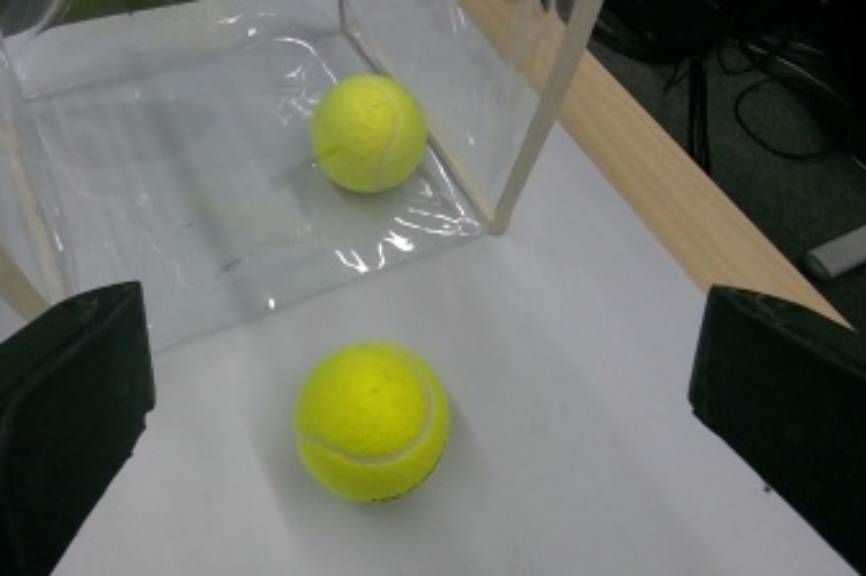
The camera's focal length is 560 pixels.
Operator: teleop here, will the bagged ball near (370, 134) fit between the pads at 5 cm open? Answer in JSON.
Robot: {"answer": false}
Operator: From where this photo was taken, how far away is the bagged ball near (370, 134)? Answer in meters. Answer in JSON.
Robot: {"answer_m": 0.294}
